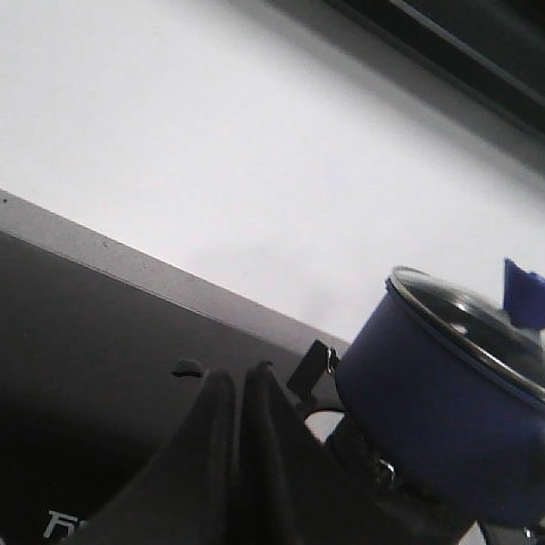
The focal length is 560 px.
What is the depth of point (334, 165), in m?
0.585
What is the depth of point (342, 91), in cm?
55.6
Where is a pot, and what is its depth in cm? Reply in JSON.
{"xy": [479, 411], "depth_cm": 29.9}
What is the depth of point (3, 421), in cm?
31.0
